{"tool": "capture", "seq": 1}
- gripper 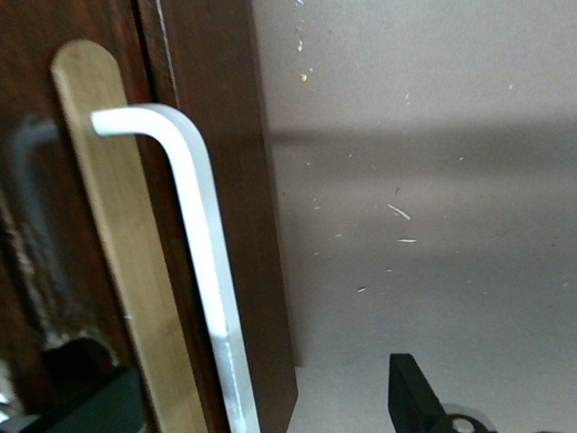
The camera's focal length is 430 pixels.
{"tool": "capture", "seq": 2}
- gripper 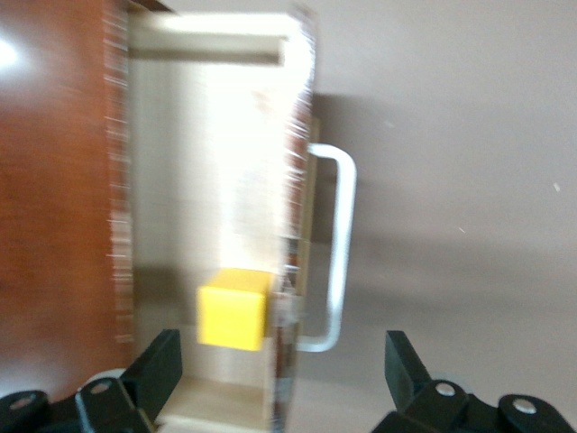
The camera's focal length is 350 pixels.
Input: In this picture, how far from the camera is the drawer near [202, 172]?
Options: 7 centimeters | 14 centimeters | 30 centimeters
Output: 30 centimeters
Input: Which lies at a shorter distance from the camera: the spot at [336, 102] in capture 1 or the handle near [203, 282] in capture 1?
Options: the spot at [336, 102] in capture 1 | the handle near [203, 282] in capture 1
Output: the handle near [203, 282] in capture 1
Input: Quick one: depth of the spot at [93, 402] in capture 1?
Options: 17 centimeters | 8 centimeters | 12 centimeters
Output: 12 centimeters
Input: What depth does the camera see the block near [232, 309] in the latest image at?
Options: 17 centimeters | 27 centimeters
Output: 27 centimeters
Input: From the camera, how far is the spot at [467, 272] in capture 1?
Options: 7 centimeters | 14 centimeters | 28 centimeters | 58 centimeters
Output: 28 centimeters
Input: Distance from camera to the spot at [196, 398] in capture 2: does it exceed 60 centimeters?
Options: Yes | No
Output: No
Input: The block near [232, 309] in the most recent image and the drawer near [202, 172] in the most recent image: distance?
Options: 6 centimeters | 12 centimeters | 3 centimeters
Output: 12 centimeters
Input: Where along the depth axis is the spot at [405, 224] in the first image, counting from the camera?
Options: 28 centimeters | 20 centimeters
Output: 28 centimeters
